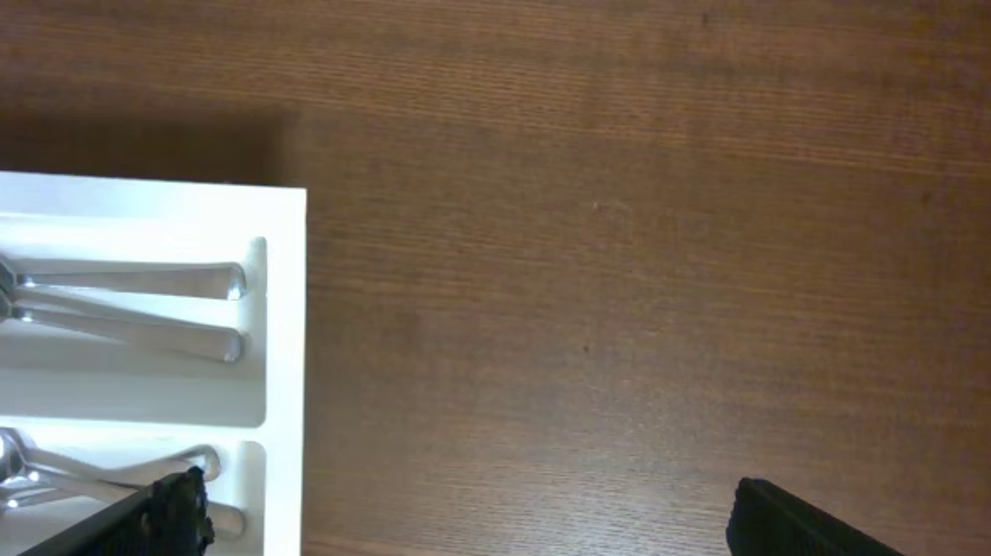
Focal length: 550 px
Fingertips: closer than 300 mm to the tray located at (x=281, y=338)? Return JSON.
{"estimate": true}
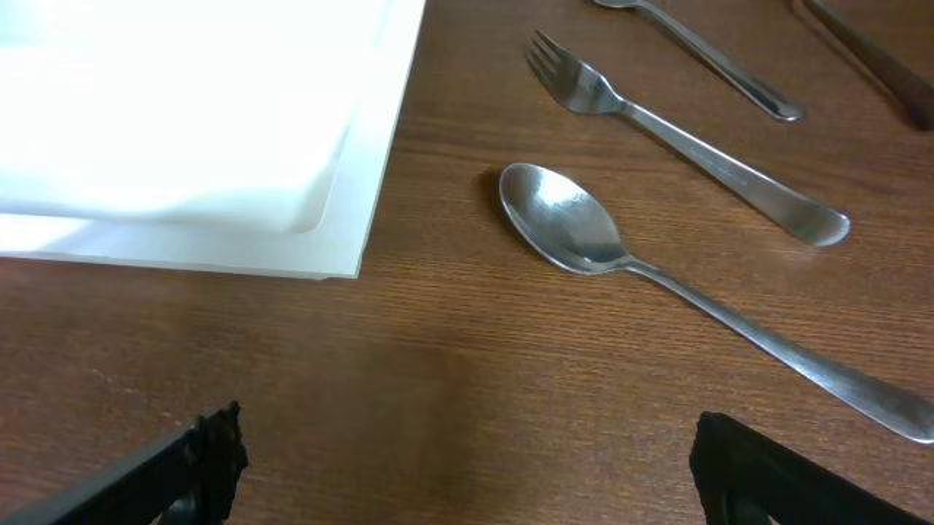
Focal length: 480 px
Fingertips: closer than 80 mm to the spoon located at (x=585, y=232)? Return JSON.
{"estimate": false}
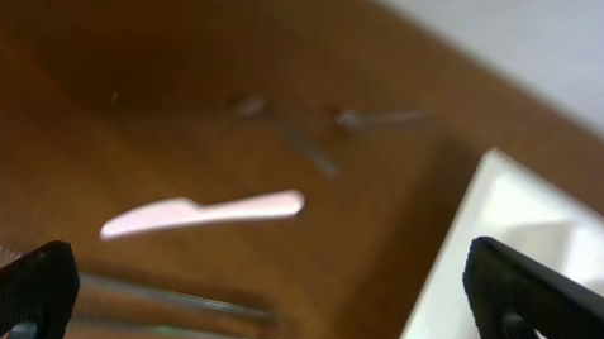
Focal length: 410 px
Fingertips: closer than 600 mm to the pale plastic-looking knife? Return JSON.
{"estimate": true}
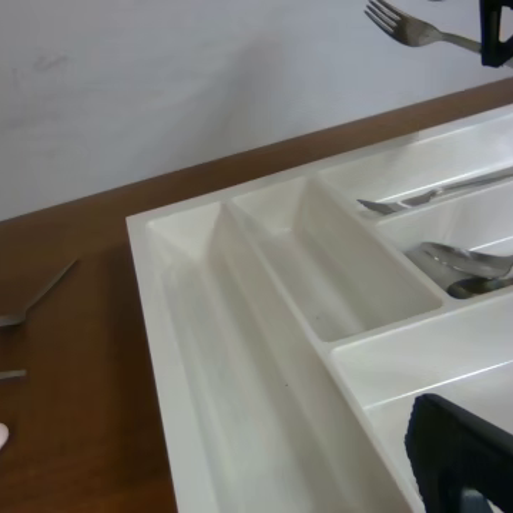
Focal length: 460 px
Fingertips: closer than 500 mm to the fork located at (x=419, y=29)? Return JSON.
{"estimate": true}
